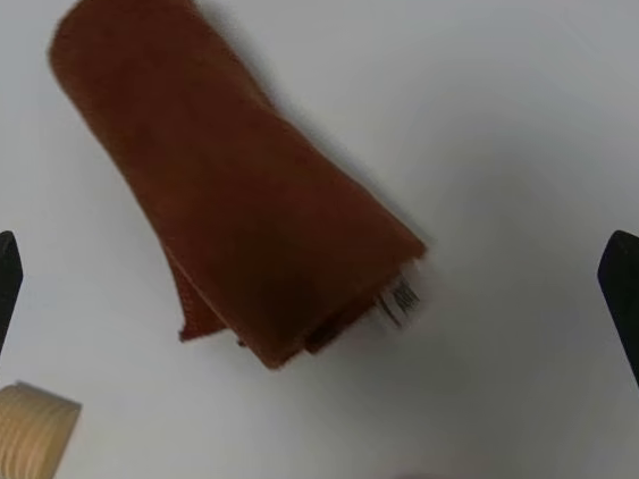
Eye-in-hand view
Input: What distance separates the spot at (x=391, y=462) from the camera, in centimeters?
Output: 29.1 cm.
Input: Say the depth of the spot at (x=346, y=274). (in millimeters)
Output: 267 mm.
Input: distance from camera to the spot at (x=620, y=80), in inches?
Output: 14.4 in.
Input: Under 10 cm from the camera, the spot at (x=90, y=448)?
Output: Nope.
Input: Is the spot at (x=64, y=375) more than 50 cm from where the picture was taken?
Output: Nope.
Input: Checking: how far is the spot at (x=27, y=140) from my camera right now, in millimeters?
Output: 338 mm.
